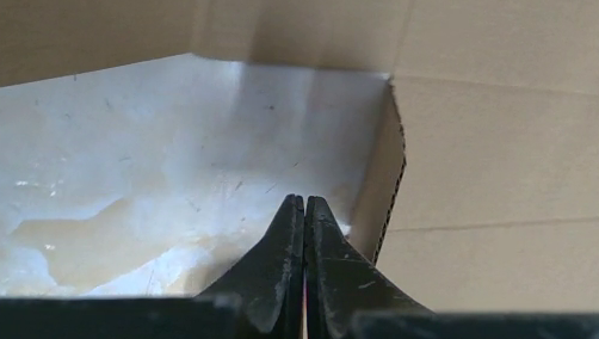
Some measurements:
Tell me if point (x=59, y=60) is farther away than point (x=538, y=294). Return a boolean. false
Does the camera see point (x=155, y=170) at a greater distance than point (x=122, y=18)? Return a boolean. true
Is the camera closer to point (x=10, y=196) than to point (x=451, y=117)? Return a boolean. true
